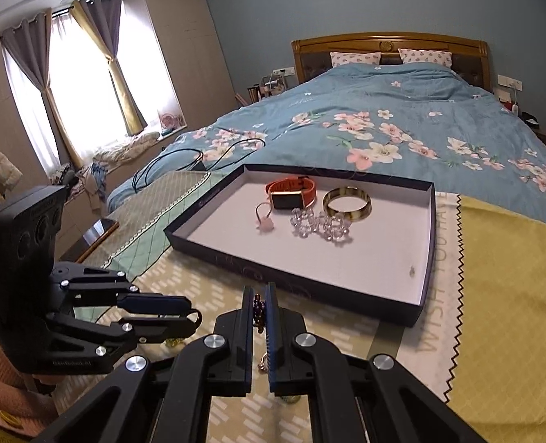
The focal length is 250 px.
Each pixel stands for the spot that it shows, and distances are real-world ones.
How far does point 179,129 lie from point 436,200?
254.8 centimetres

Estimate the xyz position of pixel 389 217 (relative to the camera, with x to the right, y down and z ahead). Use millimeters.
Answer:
(140, -6, 280)

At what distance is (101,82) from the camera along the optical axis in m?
1.777

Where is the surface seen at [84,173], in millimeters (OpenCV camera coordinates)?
(-1607, -434, 1684)

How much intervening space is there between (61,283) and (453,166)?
721 millimetres

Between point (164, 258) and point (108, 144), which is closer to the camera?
point (164, 258)

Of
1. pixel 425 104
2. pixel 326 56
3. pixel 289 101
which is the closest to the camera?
pixel 425 104

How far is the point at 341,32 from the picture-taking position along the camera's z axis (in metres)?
1.739

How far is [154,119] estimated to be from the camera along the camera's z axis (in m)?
2.391

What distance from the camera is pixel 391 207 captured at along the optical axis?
0.293 metres

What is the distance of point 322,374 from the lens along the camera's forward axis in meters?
0.061

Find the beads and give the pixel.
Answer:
(258, 312)

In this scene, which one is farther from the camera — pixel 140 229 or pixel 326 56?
pixel 326 56

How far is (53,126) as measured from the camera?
1.463 m

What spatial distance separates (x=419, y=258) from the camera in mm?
222

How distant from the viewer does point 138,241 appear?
353mm

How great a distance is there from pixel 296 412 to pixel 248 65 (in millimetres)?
3011

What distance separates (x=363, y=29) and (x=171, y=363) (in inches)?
97.28
